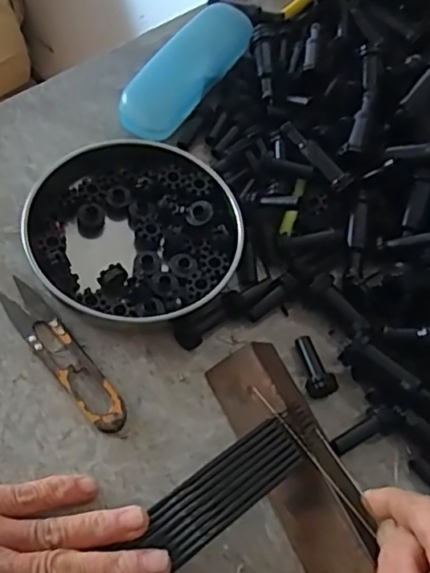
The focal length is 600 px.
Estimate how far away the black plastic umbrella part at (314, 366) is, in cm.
37.2
